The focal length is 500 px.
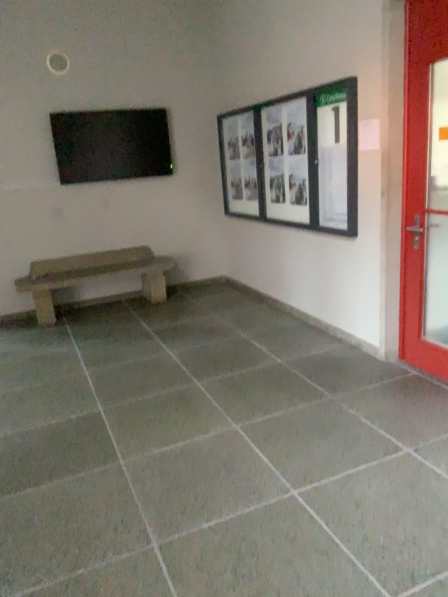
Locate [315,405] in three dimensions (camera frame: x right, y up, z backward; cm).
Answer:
(58, -72, -313)

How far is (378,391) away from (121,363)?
201cm

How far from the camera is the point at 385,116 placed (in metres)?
3.24

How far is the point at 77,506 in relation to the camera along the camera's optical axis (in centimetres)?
239

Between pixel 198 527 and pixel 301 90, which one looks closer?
pixel 198 527

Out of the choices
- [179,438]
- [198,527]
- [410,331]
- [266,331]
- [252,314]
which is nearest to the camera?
[198,527]

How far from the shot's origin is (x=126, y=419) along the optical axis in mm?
3154

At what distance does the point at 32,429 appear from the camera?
3.14 metres

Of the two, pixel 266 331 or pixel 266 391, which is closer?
pixel 266 391

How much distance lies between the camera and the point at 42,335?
4855 mm

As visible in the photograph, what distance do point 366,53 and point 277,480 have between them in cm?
275

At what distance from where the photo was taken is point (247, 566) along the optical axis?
1949mm

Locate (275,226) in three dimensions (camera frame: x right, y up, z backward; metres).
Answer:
(0.51, 0.65, -4.88)

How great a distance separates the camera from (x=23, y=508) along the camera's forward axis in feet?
7.90

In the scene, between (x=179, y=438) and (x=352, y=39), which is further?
(x=352, y=39)

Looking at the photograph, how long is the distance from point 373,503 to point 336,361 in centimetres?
158

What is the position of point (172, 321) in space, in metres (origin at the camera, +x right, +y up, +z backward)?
(-0.50, -0.30, -4.95)

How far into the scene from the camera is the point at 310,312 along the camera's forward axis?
459cm

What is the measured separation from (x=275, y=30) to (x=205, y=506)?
12.6 ft

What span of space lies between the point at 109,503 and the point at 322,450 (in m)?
1.13

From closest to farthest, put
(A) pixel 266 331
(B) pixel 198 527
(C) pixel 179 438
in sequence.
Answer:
1. (B) pixel 198 527
2. (C) pixel 179 438
3. (A) pixel 266 331

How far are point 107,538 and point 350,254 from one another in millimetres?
2676

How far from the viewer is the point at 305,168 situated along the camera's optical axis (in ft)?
13.9
